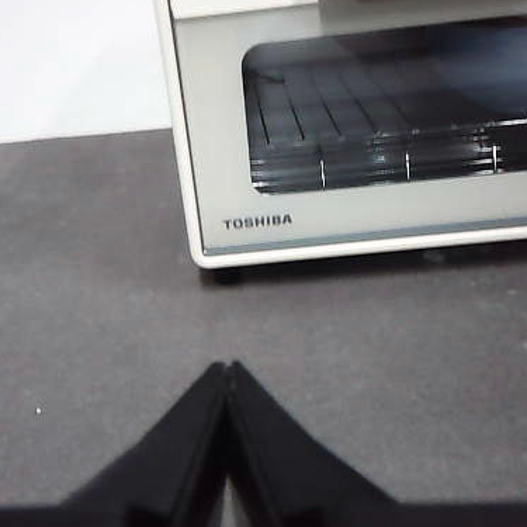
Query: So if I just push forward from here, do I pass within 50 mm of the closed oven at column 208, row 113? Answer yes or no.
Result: yes
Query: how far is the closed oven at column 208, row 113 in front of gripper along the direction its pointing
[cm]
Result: 25.0
